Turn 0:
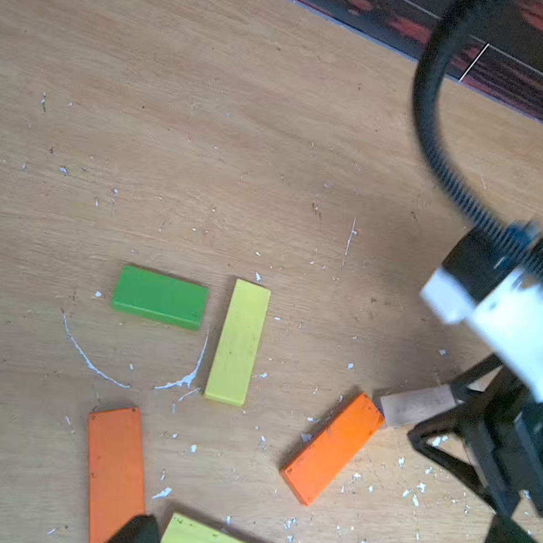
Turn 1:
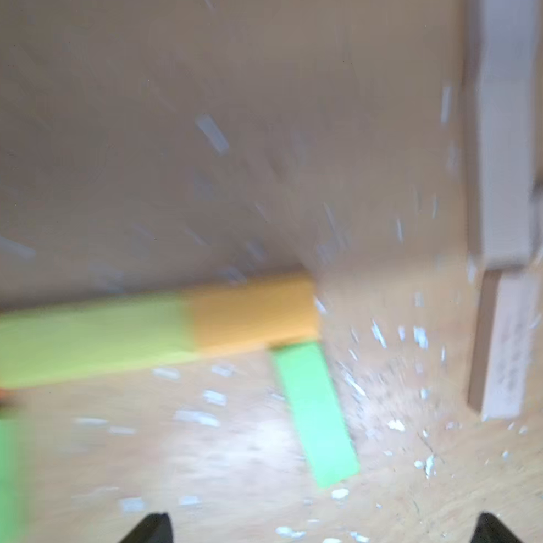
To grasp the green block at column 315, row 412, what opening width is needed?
2.6 cm

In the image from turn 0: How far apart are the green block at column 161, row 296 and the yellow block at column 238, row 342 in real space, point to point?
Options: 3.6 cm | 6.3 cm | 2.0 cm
6.3 cm

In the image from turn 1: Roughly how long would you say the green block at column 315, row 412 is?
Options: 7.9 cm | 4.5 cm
7.9 cm

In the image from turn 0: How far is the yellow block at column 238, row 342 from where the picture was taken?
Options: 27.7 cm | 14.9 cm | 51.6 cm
27.7 cm

